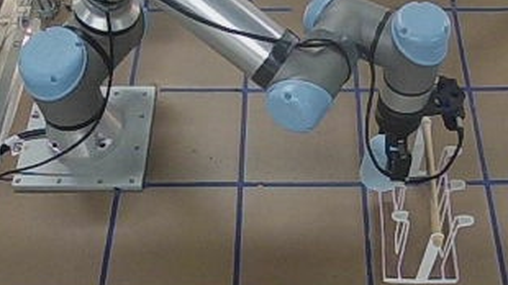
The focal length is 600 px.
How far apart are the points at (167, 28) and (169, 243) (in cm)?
55.4
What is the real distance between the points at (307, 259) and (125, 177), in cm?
39.3
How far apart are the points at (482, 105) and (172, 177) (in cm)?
66.1
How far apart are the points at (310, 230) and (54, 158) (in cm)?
52.0
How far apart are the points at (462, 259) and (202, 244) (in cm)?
47.8
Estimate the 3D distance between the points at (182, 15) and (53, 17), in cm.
82.0
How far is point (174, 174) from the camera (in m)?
1.197
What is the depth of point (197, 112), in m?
1.274
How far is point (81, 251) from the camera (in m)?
1.116
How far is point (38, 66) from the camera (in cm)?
102.2
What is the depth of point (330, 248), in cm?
111.4
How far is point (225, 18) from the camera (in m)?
0.725
